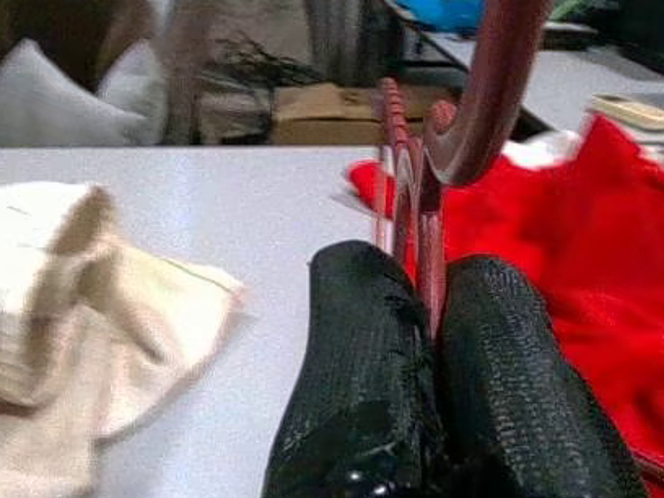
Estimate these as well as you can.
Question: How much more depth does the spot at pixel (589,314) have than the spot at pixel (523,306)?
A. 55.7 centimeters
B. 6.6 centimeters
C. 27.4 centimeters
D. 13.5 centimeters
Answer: C

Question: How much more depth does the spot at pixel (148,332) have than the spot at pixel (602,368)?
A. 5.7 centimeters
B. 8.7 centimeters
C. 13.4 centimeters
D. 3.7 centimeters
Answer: A

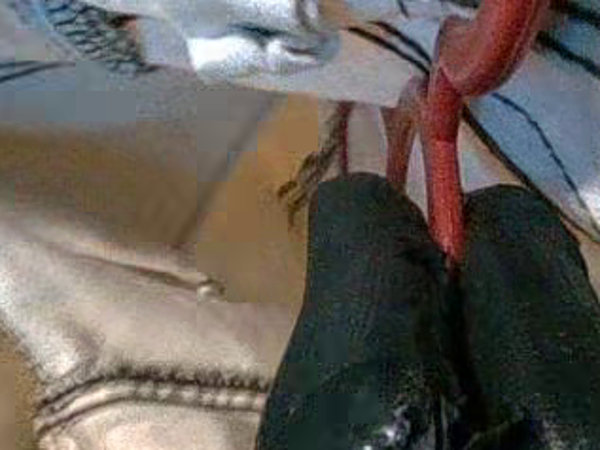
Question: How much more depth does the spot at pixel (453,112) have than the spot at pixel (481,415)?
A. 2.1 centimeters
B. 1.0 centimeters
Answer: A

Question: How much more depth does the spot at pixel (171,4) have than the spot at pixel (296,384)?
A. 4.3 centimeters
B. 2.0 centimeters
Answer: A

